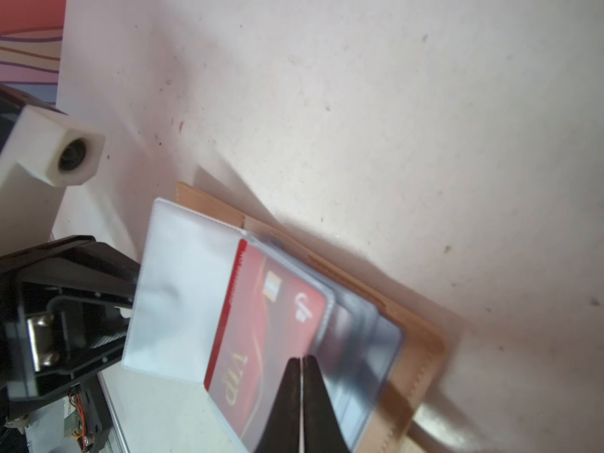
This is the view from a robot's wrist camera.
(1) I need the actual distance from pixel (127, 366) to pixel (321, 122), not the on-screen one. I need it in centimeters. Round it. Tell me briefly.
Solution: About 16 centimeters apart.
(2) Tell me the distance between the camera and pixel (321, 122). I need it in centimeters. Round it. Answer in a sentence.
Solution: It's roughly 11 centimeters from the lens.
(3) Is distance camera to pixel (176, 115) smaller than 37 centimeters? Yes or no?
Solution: Yes
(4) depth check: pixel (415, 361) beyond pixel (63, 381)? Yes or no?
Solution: No
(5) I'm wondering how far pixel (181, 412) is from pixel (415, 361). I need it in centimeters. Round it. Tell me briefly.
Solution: roughly 19 centimeters
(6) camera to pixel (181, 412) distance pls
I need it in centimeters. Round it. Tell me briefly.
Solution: Roughly 19 centimeters from the viewpoint.
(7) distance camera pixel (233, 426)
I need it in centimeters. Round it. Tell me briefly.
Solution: Estimated at 13 centimeters.
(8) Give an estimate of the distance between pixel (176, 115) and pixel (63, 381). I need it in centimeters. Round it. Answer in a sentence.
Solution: I get 16 centimeters.
